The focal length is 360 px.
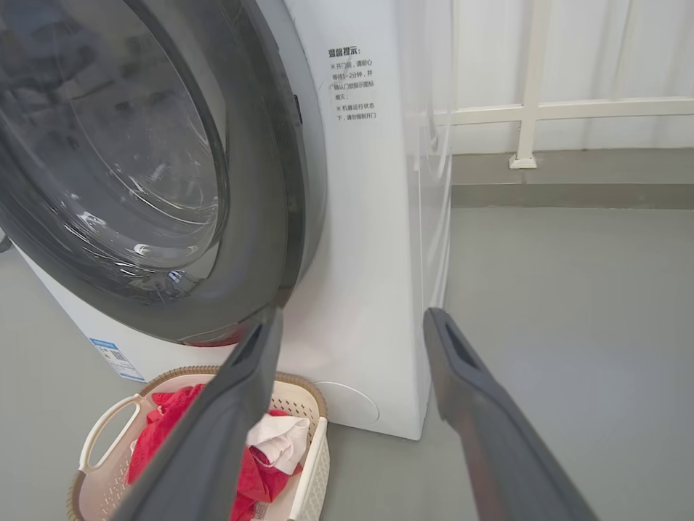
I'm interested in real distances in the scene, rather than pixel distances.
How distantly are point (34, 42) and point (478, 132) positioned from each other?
95.9 cm

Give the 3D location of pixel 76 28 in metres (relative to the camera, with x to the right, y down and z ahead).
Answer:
(-0.239, -0.205, 0.298)

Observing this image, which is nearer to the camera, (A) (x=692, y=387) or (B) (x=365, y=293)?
(B) (x=365, y=293)

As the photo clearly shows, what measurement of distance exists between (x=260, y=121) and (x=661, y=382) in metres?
0.639

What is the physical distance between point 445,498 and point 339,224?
0.364 meters

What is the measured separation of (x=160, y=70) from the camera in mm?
294

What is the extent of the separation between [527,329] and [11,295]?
1.359 metres

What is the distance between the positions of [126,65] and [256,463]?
1.444 ft

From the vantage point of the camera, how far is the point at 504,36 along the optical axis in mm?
843

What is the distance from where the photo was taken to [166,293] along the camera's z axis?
0.395 m

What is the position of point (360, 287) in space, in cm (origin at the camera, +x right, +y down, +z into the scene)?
(1.4, 2.6, 33.6)

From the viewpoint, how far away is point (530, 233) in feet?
2.755

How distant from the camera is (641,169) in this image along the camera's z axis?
0.873m

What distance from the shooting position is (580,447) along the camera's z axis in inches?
17.58

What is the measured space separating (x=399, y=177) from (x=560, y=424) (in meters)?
0.436

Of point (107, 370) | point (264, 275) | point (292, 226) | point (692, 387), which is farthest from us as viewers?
point (107, 370)

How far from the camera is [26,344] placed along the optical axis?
80.2 centimetres

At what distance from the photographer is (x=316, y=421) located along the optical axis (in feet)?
1.424

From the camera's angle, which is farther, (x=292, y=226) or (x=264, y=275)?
(x=264, y=275)

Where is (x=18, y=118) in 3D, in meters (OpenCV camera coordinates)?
(-0.359, -0.156, 0.367)

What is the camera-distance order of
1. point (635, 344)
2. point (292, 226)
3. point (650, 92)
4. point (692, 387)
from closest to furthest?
point (292, 226)
point (692, 387)
point (635, 344)
point (650, 92)

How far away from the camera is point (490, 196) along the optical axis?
0.937 m
